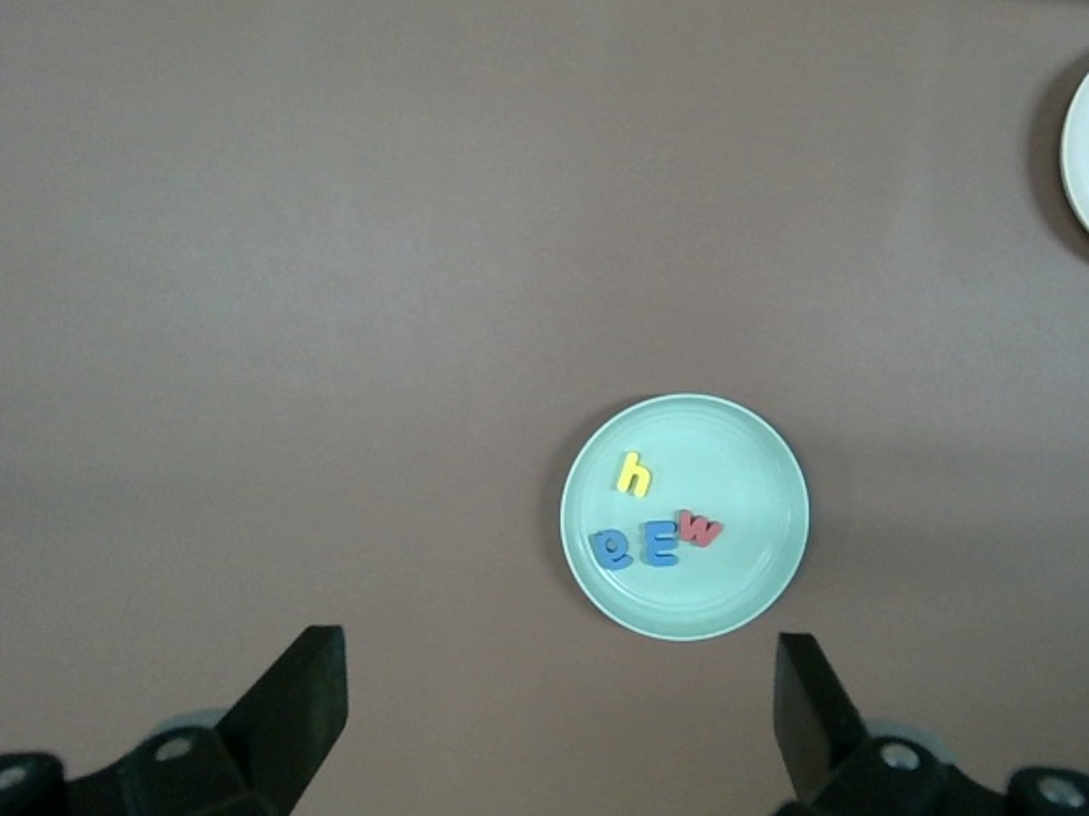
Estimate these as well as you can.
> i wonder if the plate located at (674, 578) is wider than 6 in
yes
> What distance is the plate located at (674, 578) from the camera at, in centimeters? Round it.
around 60 cm
